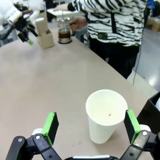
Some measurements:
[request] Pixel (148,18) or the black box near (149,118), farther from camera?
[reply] pixel (148,18)
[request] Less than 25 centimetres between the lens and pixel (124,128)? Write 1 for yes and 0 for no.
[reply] 0
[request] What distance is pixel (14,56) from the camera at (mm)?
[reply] around 730 millimetres
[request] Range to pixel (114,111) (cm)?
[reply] around 27.4 centimetres
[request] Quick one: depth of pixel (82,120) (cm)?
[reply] around 39.5 centimetres
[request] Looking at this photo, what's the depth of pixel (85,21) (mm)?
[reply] around 747 millimetres
